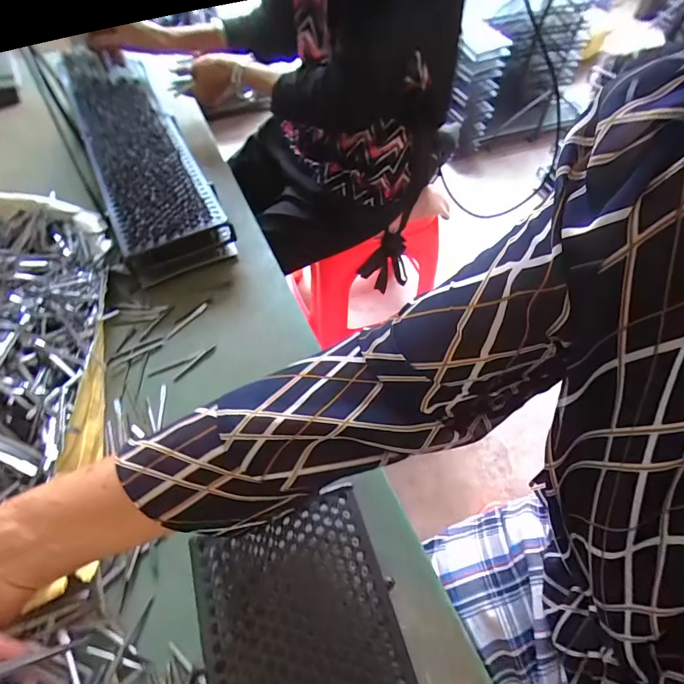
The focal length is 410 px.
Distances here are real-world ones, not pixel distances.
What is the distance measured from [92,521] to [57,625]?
22.7 centimetres

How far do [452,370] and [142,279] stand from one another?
50.3cm

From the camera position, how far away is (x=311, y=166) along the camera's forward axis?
0.770m

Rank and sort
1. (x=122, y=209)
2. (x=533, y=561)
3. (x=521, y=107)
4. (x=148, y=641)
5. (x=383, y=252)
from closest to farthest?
(x=148, y=641), (x=533, y=561), (x=122, y=209), (x=383, y=252), (x=521, y=107)

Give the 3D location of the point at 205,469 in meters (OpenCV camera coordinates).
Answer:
(-0.084, 0.079, 0.252)

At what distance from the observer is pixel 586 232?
17.2 cm

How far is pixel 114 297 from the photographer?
57.6cm

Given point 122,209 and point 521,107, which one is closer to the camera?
point 122,209

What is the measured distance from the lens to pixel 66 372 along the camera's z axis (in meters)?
0.444

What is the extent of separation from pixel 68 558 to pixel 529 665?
1.348 ft

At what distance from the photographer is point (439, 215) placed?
2.980ft

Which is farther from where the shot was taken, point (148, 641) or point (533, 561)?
point (533, 561)

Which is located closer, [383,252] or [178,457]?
[178,457]

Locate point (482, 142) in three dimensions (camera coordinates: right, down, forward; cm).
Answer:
(61.5, -87.4, 178.4)

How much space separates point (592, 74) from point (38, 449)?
1.745m

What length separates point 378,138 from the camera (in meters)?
0.688

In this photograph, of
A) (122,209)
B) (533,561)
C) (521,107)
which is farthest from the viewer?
(521,107)

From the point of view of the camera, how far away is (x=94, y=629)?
36.3 cm

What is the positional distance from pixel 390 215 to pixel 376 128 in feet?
0.581

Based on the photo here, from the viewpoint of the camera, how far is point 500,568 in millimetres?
423

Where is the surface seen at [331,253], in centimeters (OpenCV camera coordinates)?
(-2.1, -18.2, 83.6)

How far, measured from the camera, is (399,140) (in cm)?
69.1

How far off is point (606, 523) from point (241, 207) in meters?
0.631
